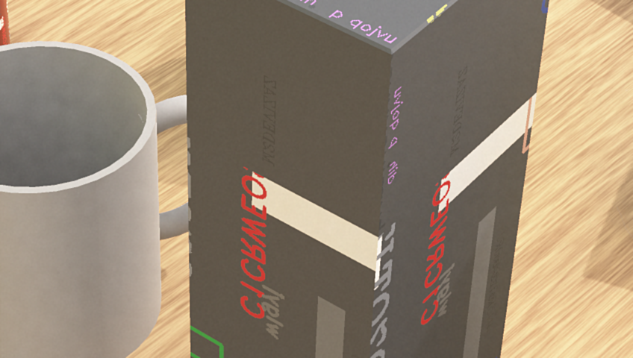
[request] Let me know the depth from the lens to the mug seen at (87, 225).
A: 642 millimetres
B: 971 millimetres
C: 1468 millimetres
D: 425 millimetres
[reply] A
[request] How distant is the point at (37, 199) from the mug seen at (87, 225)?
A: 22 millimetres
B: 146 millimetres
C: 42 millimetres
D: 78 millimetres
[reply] A
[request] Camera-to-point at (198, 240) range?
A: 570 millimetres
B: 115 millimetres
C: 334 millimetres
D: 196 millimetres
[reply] A
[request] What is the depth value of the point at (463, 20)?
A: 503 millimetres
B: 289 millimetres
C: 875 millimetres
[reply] A
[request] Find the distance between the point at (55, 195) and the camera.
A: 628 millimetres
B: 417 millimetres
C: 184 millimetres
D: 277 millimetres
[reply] A
